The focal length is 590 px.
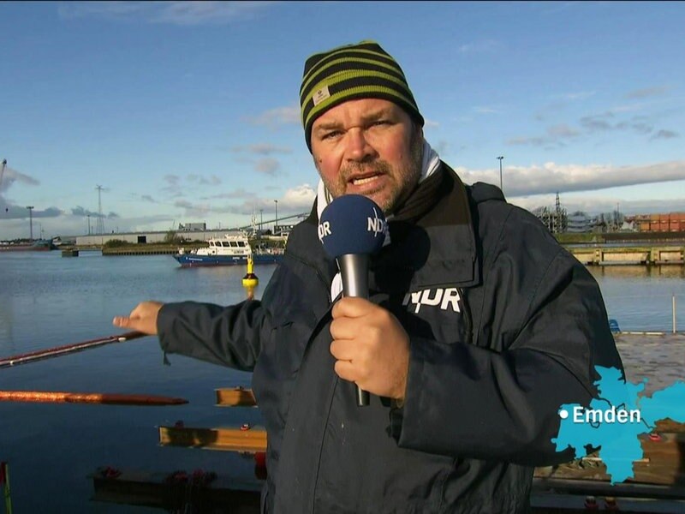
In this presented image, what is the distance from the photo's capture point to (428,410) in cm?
133

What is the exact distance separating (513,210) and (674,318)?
17.5 metres

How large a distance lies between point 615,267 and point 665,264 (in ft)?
13.7

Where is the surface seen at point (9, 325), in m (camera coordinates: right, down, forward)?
(-15.25, 3.12, 26.04)

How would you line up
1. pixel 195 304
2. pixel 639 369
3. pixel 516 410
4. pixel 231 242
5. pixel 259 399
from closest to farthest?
pixel 516 410, pixel 259 399, pixel 195 304, pixel 639 369, pixel 231 242

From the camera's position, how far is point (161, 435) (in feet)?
31.3

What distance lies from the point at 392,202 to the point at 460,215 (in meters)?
0.21

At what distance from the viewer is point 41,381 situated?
14220mm

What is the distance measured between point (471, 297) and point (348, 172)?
1.79ft

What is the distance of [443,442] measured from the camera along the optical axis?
1355 millimetres

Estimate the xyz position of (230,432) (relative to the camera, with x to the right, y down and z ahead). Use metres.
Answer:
(-1.77, 2.77, 9.22)

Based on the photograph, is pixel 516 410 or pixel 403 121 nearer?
pixel 516 410

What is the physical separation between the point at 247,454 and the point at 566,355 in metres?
8.60

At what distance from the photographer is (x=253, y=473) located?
28.8 feet

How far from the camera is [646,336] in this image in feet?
48.7

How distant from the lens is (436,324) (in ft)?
5.14

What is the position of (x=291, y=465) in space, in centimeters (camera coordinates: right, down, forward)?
(-15, 60, 169)

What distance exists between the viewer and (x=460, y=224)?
65.3 inches

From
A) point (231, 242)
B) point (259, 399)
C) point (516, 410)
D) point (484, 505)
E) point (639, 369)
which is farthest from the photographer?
point (231, 242)

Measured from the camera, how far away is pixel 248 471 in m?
8.91

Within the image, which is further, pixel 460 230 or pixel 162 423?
pixel 162 423

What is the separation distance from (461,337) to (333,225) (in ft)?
1.45

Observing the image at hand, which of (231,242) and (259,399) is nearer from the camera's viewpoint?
(259,399)
